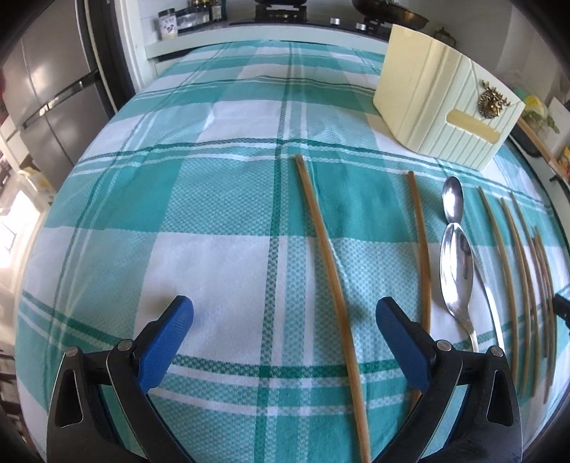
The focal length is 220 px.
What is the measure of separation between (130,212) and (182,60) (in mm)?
471

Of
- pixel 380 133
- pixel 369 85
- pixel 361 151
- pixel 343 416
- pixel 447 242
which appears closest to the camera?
pixel 343 416

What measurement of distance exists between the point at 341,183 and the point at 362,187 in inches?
0.68

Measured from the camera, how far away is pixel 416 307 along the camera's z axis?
114mm

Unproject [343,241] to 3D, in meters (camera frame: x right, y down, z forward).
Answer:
(0.038, 0.003, 0.135)

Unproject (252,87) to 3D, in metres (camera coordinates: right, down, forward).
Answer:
(-0.041, -0.197, 0.244)

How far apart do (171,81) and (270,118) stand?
0.26 meters

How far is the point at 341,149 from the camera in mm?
181

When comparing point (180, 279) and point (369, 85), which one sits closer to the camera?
point (180, 279)

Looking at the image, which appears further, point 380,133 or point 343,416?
point 380,133

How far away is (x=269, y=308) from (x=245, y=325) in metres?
0.02

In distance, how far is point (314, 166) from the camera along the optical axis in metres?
0.17

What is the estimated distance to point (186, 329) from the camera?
3.85 inches

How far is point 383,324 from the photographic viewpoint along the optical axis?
9.7cm

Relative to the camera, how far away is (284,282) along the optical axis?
121mm

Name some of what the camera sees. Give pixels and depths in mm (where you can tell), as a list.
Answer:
- cream ribbed holder (445, 103): 132 mm
- fridge (46, 93)
- teal checked tablecloth (213, 249): 129 mm

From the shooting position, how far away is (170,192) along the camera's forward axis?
0.492 ft

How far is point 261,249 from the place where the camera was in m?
0.13
